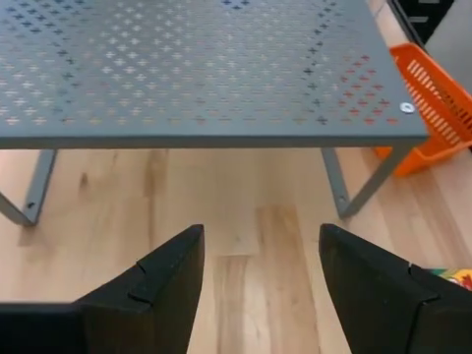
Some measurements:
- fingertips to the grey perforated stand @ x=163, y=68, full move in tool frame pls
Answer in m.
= 0.060 left; 0.053 up; 0.136 forward
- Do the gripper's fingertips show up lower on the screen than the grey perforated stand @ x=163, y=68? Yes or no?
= Yes
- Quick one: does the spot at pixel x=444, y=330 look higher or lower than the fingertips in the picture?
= Lower
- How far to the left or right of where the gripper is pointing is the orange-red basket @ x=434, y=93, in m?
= 0.222 right
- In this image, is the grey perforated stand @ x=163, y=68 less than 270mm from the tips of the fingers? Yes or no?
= Yes
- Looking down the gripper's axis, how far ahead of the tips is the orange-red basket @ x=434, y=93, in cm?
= 28.6
